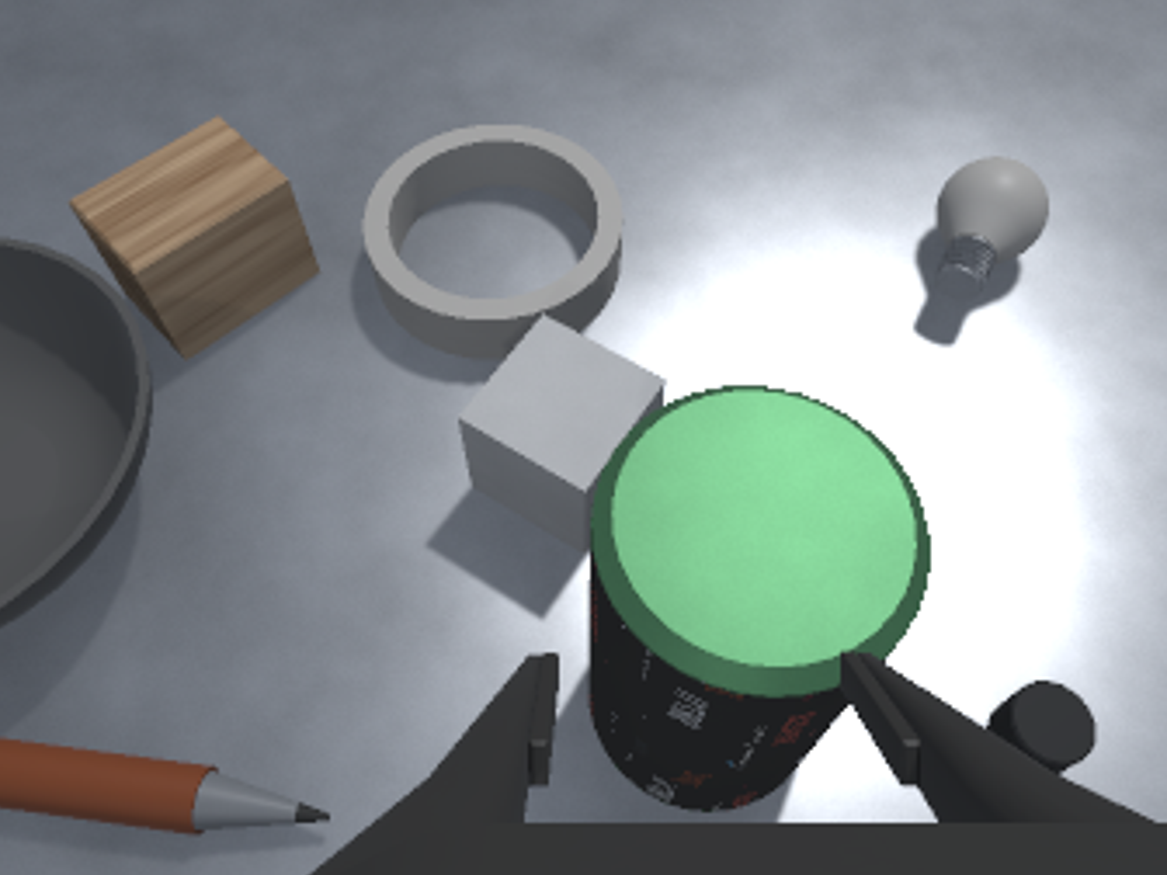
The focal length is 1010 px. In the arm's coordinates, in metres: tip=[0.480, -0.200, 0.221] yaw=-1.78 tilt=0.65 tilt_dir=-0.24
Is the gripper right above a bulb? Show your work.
Bulb: at (988, 220)
Spot straight below the gripper: (640, 847)
Offset right in the image: about 0.127 m
Offset up in the image: about 0.199 m
Image right, in the arm's axes = (cos(yaw), sin(yaw)) = (cos(-1.78), sin(-1.78)) = (-0.208, -0.978)
Image up, in the arm's axes = (-sin(yaw), cos(yaw)) = (0.978, -0.208)
Move = offset right * image right + offset up * image up = 0.127 * (-0.208, -0.978) + 0.199 * (0.978, -0.208) = (0.168, -0.166) m
Goal = tip + move = (0.480, -0.200) + (0.168, -0.166) = (0.648, -0.366) m
Distance to move = sqrt(0.168^2 + (-0.166)^2) = 0.236 m
Lined up (within 0.02 m)? 0.236 >= 0.02, so no
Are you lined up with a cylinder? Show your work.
Cylinder: at (1047, 723)
Spot straight below the gripper: (640, 847)
Offset right in the image: about 0.109 m
Offset up in the image: about 0.028 m
Image right, in the arm's axes = (cos(yaw), sin(yaw)) = (cos(-1.78), sin(-1.78)) = (-0.208, -0.978)
Image up, in the arm's axes = (-sin(yaw), cos(yaw)) = (0.978, -0.208)
Move = offset right * image right + offset up * image up = 0.109 * (-0.208, -0.978) + 0.028 * (0.978, -0.208) = (0.005, -0.112) m
Goal = tip + move = (0.480, -0.200) + (0.005, -0.112) = (0.485, -0.312) m
Distance to move = sqrt(0.005^2 + (-0.112)^2) = 0.112 m
Lined up (within 0.02 m)? 0.112 >= 0.02, so no
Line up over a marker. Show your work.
Marker: at (43, 779)
Spot straight below the gripper: (640, 847)
Offset right in the image: about -0.159 m
Offset up in the image: about 0.014 m
Image right, in the arm's axes = (cos(yaw), sin(yaw)) = (cos(-1.78), sin(-1.78)) = (-0.208, -0.978)
Image up, in the arm's axes = (-sin(yaw), cos(yaw)) = (0.978, -0.208)
Move = offset right * image right + offset up * image up = -0.159 * (-0.208, -0.978) + 0.014 * (0.978, -0.208) = (0.047, 0.153) m
Goal = tip + move = (0.480, -0.200) + (0.047, 0.153) = (0.527, -0.047) m
Distance to move = sqrt(0.047^2 + 0.153^2) = 0.160 m
Already lined up (within 0.02 m)? 0.160 >= 0.02, so no
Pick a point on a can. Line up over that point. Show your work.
Can: at (741, 588)
Spot straight below the gripper: (640, 847)
Offset right in the image: about 0.014 m
Offset up in the image: about 0.027 m
Image right, in the arm's axes = (cos(yaw), sin(yaw)) = (cos(-1.78), sin(-1.78)) = (-0.208, -0.978)
Image up, in the arm's axes = (-sin(yaw), cos(yaw)) = (0.978, -0.208)
Move = offset right * image right + offset up * image up = 0.014 * (-0.208, -0.978) + 0.027 * (0.978, -0.208) = (0.023, -0.019) m
Goal = tip + move = (0.480, -0.200) + (0.023, -0.019) = (0.503, -0.219) m
Distance to move = sqrt(0.023^2 + (-0.019)^2) = 0.030 m
Already lined up (within 0.02 m)? 0.030 >= 0.02, so no
